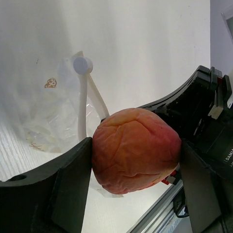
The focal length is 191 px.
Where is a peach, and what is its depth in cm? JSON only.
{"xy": [129, 142], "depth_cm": 12.1}
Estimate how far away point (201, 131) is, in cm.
15.2
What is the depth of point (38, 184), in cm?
6.3
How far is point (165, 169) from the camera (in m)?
0.128
